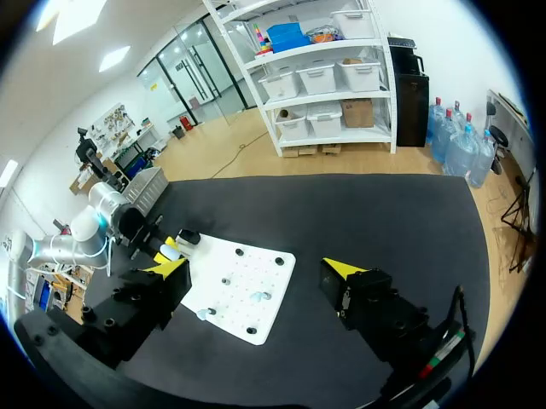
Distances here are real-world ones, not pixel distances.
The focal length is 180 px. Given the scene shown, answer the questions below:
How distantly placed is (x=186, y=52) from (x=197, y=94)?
1.06 metres

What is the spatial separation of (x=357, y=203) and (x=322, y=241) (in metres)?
0.10

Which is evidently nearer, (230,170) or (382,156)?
(382,156)

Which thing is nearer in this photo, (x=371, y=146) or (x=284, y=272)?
(x=284, y=272)

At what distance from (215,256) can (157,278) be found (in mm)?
283

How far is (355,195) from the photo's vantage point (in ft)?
1.03

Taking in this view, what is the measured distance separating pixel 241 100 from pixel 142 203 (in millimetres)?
3359

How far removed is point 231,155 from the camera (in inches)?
87.53

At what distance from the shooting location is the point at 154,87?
123.67 inches

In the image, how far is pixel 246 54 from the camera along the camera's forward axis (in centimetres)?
122.1

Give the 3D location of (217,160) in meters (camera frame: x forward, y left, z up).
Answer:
(2.277, 0.587, 0.500)

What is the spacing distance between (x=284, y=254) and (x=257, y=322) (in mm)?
121

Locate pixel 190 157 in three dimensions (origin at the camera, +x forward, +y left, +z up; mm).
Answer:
(2731, 1162, 680)

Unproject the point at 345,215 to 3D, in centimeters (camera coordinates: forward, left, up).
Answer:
(29.6, -14.7, -2.9)

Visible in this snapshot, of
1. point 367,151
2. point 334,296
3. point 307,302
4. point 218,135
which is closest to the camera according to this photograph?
point 334,296

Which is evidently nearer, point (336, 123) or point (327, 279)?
point (327, 279)

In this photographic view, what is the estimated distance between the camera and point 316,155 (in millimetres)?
1620

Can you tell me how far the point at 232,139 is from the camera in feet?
8.40

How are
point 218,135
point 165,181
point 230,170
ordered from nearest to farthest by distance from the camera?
point 165,181 < point 230,170 < point 218,135

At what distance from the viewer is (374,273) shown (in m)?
0.07

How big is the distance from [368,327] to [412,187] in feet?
1.13

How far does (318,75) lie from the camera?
1.05 meters

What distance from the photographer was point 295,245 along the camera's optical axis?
0.30m
